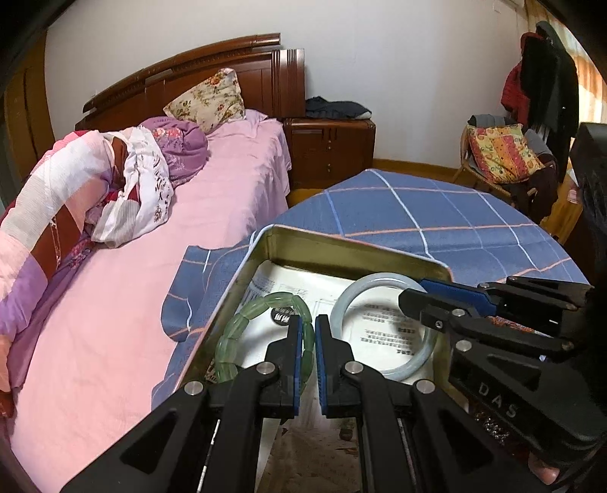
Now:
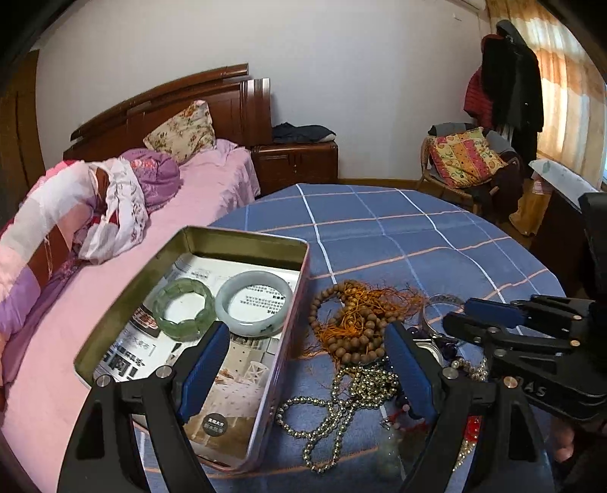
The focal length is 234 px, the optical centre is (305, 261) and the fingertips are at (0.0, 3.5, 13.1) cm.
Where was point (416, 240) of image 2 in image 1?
[509, 257]
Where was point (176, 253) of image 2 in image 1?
[254, 262]
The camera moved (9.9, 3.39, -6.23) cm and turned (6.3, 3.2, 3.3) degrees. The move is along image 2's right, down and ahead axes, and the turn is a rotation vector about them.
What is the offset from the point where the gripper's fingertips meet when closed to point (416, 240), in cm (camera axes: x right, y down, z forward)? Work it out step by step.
Same point in image 1: (509, 257)
Lens distortion: too large to triangulate
Depth by eye ≈ 29.2 cm
Right of the camera ≈ 15.0 cm
Down from the camera ≈ -2.9 cm
From the fingertips = (right, down, depth) − fingertips = (15.0, -2.9, 29.2) − (0.0, 3.5, 13.1) = (15.0, -6.4, 16.1) cm
Between the fingers? no
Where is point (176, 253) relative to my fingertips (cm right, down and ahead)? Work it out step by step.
Same point in image 1: (254, 262)
Lens distortion: too large to triangulate
Depth by eye ≈ 24.0 cm
Right of the camera ≈ -14.8 cm
Down from the camera ≈ -1.0 cm
From the fingertips = (right, down, depth) − fingertips = (-14.8, -1.0, 24.0) − (0.0, 3.5, 13.1) = (-14.8, -4.5, 10.9) cm
Between the fingers? no
